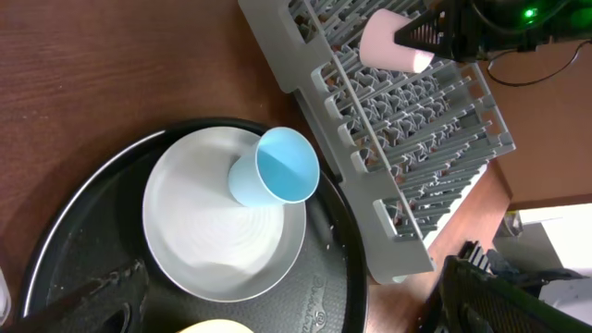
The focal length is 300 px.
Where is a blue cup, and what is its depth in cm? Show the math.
Location: (277, 168)
Edge pixels: (245, 205), (310, 143)
Apparent size = √((310 − 245)² + (205 − 143)²) = 90 px
Real size ≈ 10.3 cm
Distance from the camera = focal length × real size / apparent size = 300 × 10.3 / 90 = 34.3 cm
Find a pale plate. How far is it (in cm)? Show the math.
Location: (203, 241)
Edge pixels: (171, 146), (269, 290)
Apparent size = √((269 − 171)² + (290 − 146)²) = 174 px
Real size ≈ 18.2 cm
Distance from the camera = focal length × real size / apparent size = 300 × 18.2 / 174 = 31.4 cm
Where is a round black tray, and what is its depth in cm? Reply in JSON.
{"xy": [83, 250], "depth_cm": 25.5}
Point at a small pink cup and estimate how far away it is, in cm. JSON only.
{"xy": [378, 43], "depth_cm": 39.6}
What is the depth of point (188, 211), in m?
0.312
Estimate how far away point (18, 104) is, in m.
0.259
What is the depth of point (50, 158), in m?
0.261
